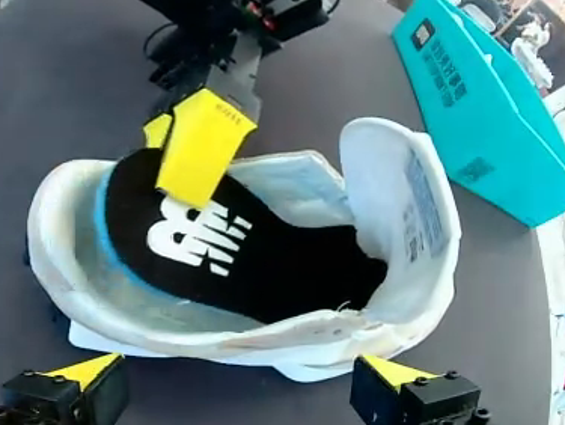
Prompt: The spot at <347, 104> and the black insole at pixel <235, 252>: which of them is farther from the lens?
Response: spot at <347, 104>

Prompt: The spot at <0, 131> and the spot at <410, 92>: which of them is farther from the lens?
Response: spot at <410, 92>

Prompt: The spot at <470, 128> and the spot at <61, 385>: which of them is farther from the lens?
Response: spot at <470, 128>

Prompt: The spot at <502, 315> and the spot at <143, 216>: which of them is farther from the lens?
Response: spot at <502, 315>

